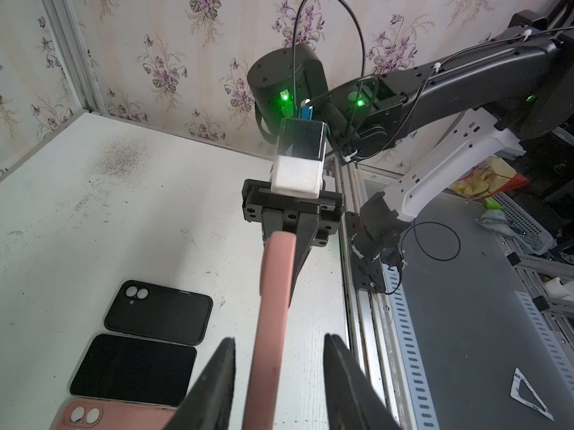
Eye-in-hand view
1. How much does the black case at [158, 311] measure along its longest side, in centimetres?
15.4
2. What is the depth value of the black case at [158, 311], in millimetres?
399
